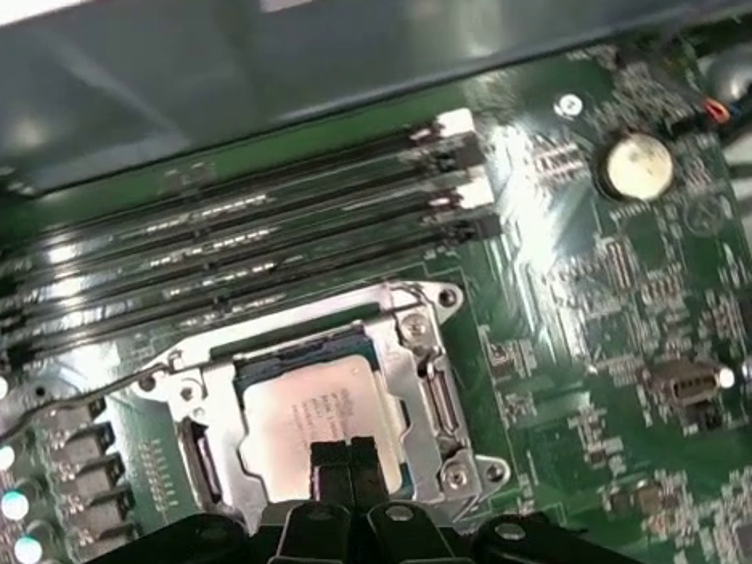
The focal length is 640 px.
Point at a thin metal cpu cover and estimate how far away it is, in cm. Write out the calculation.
Location: (249, 404)
Opposite edges: (186, 461), (454, 388)
Size in pixels = √((454 - 186)² + (461 - 388)²) = 278 px
Physical size ≈ 8.2 cm
Depth = focal length · physical size / size in pixels = 640 · 8.2 / 278 = 18.9 cm
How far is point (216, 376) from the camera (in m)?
0.185
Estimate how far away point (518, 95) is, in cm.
19.5
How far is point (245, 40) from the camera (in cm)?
10.2
